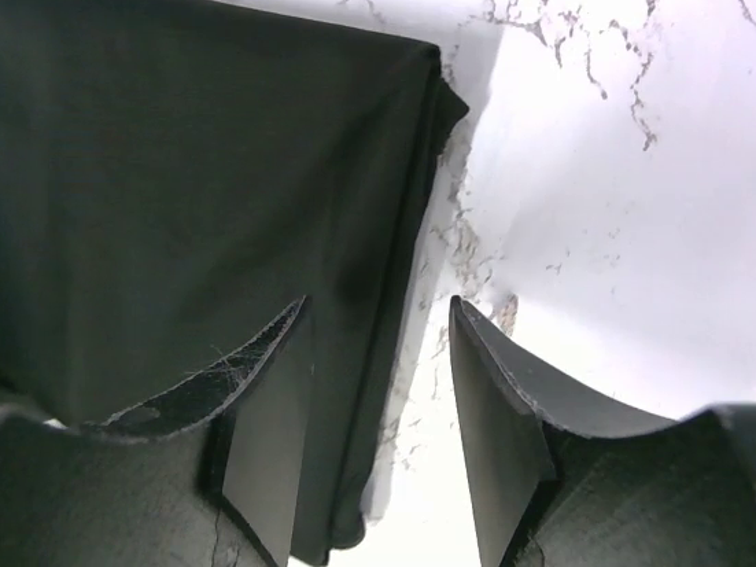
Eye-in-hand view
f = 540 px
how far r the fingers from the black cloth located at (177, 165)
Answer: approx 8.9 cm
